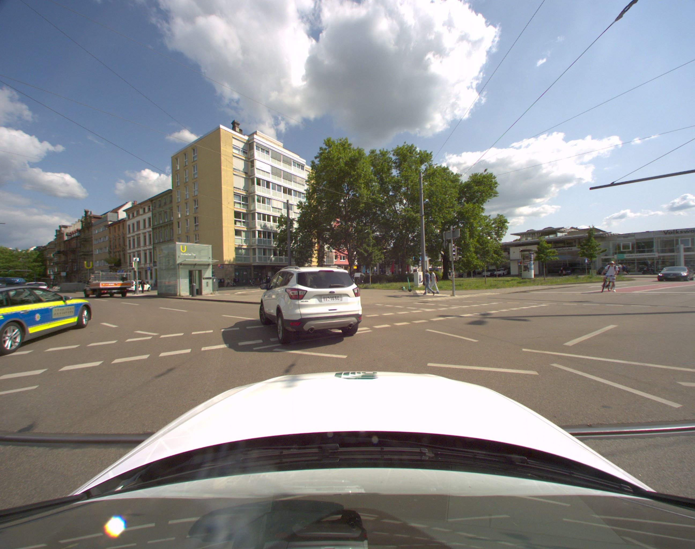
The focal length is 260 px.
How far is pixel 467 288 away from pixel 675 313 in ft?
42.1

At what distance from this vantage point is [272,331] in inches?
271

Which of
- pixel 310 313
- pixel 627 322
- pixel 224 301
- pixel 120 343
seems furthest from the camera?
pixel 224 301

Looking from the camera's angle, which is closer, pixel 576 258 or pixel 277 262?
pixel 277 262

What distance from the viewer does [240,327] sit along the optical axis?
24.5 feet

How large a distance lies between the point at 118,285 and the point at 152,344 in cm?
2108

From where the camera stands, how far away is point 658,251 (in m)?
43.8

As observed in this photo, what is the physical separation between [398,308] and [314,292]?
6591mm

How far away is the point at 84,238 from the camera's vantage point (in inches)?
3053

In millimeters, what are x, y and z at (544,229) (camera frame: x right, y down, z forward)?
(44285, -9826, 59979)

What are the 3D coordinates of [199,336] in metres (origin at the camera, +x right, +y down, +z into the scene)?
(-3.86, 1.58, 6.57)

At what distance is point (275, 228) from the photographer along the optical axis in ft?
141

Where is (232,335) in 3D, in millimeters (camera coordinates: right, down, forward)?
(-3008, 1546, 6518)

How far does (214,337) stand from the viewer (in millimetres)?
6366

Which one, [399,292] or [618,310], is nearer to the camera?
[618,310]

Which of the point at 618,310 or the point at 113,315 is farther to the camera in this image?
the point at 113,315

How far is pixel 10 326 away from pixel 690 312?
57.7 feet

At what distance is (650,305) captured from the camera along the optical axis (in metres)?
9.54

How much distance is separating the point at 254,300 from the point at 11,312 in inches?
396

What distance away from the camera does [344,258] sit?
62.1m

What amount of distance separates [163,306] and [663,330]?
62.7ft

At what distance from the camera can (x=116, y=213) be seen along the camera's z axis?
220 ft

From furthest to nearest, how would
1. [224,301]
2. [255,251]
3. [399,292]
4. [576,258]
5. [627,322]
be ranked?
1. [576,258]
2. [255,251]
3. [399,292]
4. [224,301]
5. [627,322]
